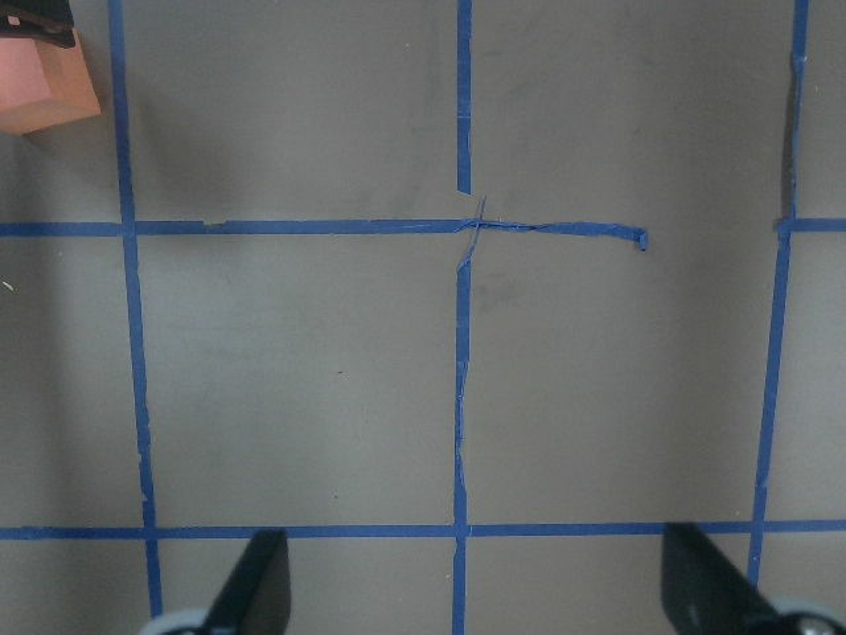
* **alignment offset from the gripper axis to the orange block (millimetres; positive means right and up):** [-246, 181]
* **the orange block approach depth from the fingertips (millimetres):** 230
